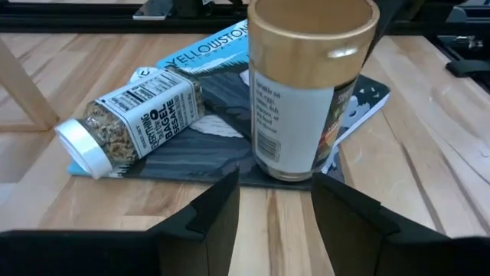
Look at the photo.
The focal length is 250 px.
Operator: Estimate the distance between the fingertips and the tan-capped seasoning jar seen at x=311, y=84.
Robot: 5.1 centimeters.
